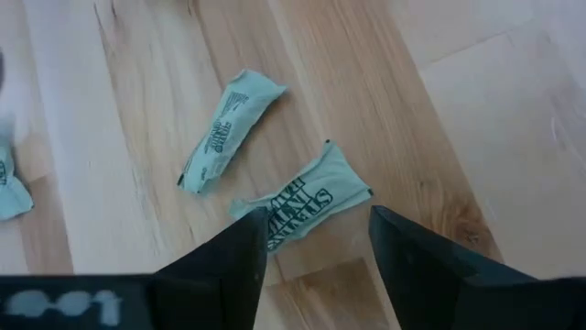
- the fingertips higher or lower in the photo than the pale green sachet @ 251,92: Lower.
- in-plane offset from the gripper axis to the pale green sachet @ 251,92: Left by 29 millimetres / up by 43 millimetres.
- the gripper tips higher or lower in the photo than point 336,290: Higher.
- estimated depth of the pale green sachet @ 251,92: 124 millimetres.
